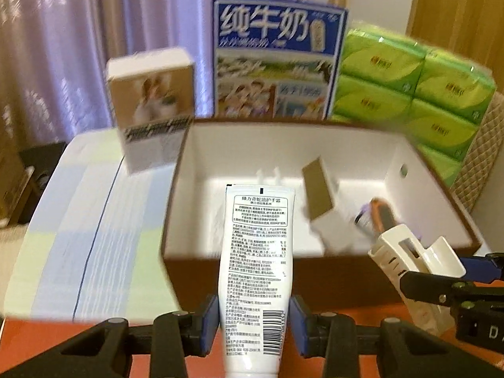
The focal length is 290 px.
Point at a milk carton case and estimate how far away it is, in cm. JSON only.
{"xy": [279, 62], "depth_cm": 45.8}
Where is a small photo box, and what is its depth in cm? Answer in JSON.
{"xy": [153, 106], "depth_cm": 41.0}
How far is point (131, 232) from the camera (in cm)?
40.2
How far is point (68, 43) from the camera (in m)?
0.969
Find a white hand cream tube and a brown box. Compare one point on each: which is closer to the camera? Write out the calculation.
White hand cream tube: pixel (257, 267), depth ≈ 16.3 cm
Brown box: pixel (334, 283), depth ≈ 28.6 cm
Depths: 16.3 < 28.6
Answer: white hand cream tube
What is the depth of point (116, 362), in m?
0.072
